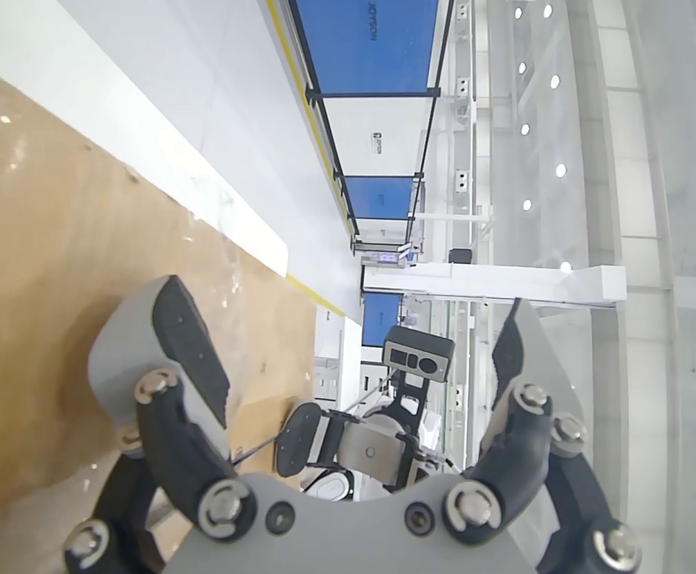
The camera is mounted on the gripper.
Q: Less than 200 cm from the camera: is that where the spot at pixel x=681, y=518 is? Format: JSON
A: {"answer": false}
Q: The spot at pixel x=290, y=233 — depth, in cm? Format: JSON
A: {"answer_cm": 287}
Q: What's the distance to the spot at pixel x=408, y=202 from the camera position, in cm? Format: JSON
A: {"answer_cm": 467}
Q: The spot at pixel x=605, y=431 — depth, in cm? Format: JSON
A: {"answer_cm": 425}
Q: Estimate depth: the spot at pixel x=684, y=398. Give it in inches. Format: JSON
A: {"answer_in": 142}
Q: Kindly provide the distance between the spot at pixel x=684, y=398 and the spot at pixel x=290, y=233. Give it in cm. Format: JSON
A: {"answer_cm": 490}
